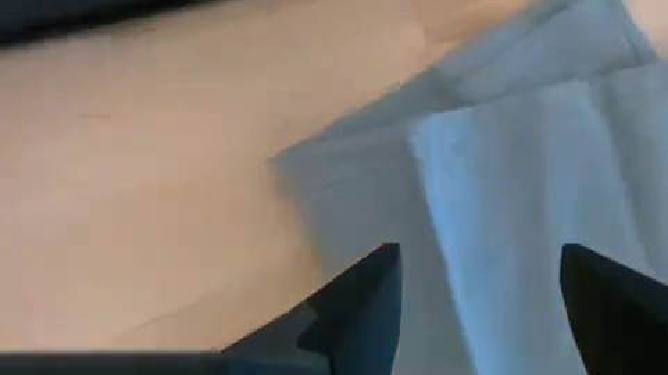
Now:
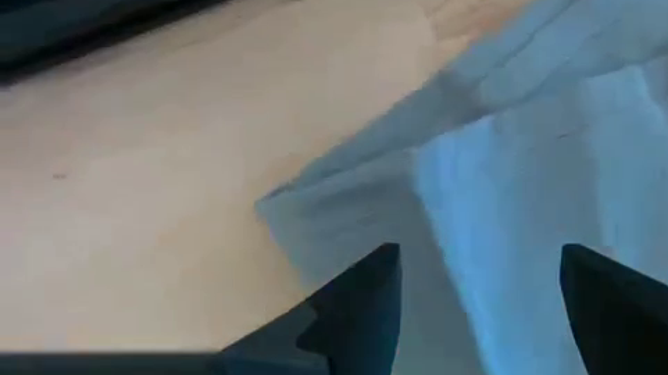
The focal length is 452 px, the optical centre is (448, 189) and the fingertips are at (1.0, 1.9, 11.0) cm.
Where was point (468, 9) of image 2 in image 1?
[453, 22]
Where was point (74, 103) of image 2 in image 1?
[115, 59]
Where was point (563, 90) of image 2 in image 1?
[526, 95]
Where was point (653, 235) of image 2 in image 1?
[589, 215]
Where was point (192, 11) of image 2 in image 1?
out of view
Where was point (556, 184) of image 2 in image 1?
[517, 168]
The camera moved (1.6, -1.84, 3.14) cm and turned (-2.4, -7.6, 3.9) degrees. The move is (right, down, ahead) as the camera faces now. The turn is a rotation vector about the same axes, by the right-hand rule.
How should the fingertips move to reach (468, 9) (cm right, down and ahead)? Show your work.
In image 1: (453, 22)
Lens distortion: small
Without the rotation = (453, 22) rotated by (2.4, 7.6, -3.9) degrees = (502, -3)
Parallax in x = 502 - 468 = 34 px
Pixels from centre = 502 - 448 = 54 px
Depth = (focal length * move right - pixels from centre * move ahead) / parallax = (452 * 1.6 - 54 * 3.14) / 34 = (723.2 - 169.56) / 34 = 553.64 / 34 = 16.3 cm
Right of the camera = (x - centre x) * depth / focal length = (468 - 448) * 16.3 / 452 = 0.7 cm
Down from the camera = (y - centre y) * depth / focal length = (9 - 189) * 16.3 / 452 = -6.5 cm
Offset = (right, down, depth) - fingertips = (0.7, -6.5, 16.3) - (1.0, 1.9, 11.0) = (-0.3, -8.4, 5.3) cm
Between the fingers? no
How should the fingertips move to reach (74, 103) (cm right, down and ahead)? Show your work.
In image 1: (115, 59)
Lens distortion: small
Without the rotation = (115, 59) rotated by (2.4, 7.6, -3.9) degrees = (189, 69)
Parallax in x = 189 - 74 = 115 px
Pixels from centre = 189 - 448 = -259 px
Depth = (focal length * move right - pixels from centre * move ahead) / parallax = (452 * 1.6 - (-259) * 3.14) / 115 = (723.2 - (-813.26)) / 115 = 1536.46 / 115 = 13.4 cm
Right of the camera ~ -11.3 cm
Down from the camera ~ -2.6 cm
Offset = (right, down, depth) - fingertips = (-11.3, -2.6, 13.4) - (1.0, 1.9, 11.0) = (-12.3, -4.5, 2.4) cm
Between the fingers? no
